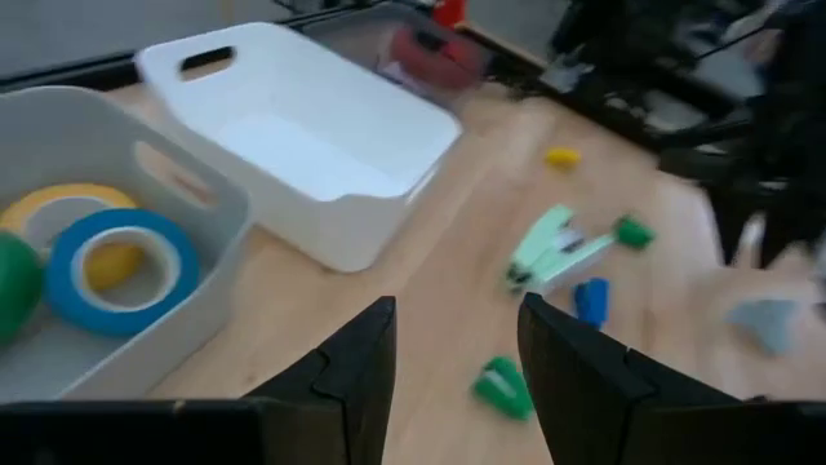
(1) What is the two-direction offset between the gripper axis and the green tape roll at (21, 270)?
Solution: Left: 19.3 centimetres / down: 2.4 centimetres
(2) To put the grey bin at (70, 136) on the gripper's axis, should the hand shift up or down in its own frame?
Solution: Up
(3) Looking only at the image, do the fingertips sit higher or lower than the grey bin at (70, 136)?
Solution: Lower
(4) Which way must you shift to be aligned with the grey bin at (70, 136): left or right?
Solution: Left
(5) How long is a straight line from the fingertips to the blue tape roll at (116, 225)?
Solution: About 18.3 centimetres
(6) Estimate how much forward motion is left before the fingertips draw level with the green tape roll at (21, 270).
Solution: About 7.7 centimetres
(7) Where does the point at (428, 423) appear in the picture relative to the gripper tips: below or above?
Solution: Below
